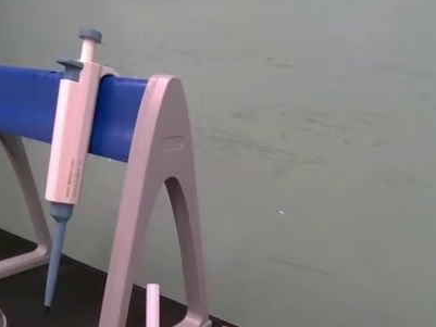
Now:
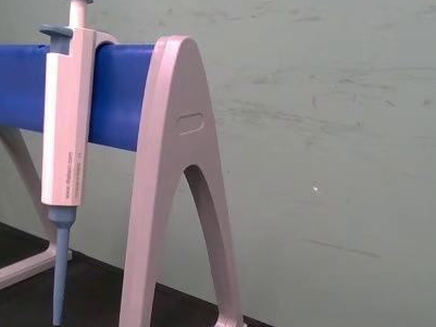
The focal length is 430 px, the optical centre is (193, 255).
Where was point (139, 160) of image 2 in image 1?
[130, 168]
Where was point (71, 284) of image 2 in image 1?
[56, 280]
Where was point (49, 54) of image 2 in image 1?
[62, 80]
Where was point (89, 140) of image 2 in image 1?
[89, 151]
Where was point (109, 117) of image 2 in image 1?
[107, 134]
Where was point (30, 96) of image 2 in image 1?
[40, 111]
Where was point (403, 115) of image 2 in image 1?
[357, 153]
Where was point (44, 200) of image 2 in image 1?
[47, 197]
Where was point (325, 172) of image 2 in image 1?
[290, 197]
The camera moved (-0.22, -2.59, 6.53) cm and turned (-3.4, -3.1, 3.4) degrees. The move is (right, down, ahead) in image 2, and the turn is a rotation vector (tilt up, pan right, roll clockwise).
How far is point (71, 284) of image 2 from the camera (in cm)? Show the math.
Match in image 1: (56, 280)
Lens distortion: small
Corrected for the turn = (56, 280) rotated by (3.4, 3.1, -3.4) degrees = (82, 262)
Shift in y = 262 - 284 = -22 px
Pixels from centre = 262 - 255 = 7 px
Depth = (focal length * move down - pixels from centre * move ahead) / shift = (430 * (-2.59) - 7 * 6.53) / (-22) = (-1113.7 - 45.71) / (-22) = -1159.41 / (-22) = 52.7 cm
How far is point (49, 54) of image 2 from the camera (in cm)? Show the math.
Match in image 1: (62, 80)
Lens distortion: small
Corrected for the turn = (62, 80) rotated by (3.4, 3.1, -3.4) degrees = (73, 60)
Shift in x = 73 - 49 = 24 px
Pixels from centre = 73 - 193 = -120 px
Depth = (focal length * move right - pixels from centre * move ahead) / shift = (430 * (-0.22) - (-120) * 6.53) / 24 = (-94.6 - (-783.6)) / 24 = 689 / 24 = 28.7 cm
